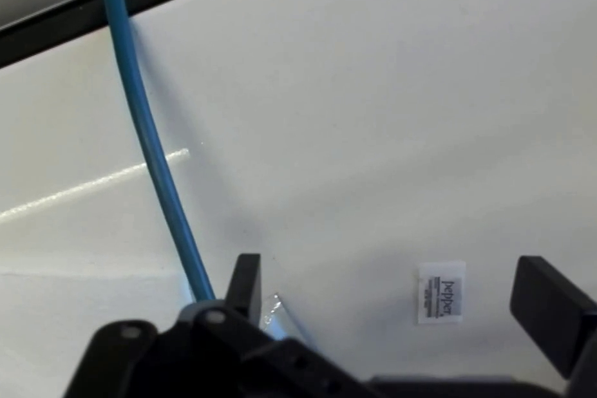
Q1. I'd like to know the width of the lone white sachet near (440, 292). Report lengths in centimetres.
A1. 2.6cm

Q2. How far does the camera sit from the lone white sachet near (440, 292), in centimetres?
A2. It's about 26.3cm away.

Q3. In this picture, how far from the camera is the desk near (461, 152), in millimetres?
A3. Roughly 232mm.

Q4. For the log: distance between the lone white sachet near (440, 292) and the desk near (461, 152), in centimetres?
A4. About 7.9cm, straight-line.

